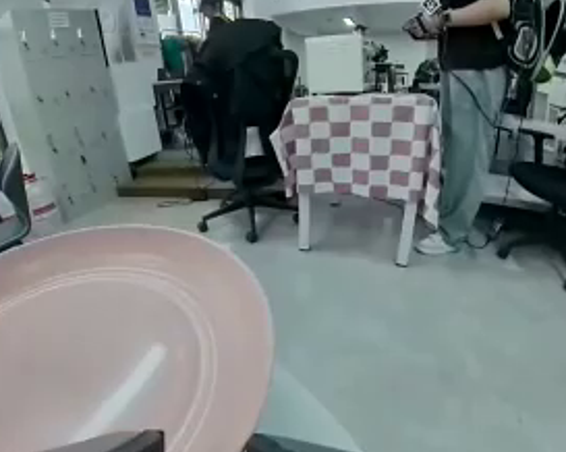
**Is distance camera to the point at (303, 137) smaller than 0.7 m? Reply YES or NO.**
NO

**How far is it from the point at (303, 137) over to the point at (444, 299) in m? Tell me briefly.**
0.91 m

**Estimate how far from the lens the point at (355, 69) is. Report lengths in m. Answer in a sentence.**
It's about 1.38 m away.

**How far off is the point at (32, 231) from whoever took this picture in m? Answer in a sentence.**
That's 1.97 m.

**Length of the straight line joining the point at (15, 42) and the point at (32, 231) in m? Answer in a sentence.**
The distance is about 1.50 m.

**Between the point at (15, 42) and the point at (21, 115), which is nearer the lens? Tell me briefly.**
The point at (15, 42), I think.

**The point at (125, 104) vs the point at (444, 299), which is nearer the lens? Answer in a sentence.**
The closer one is the point at (444, 299).

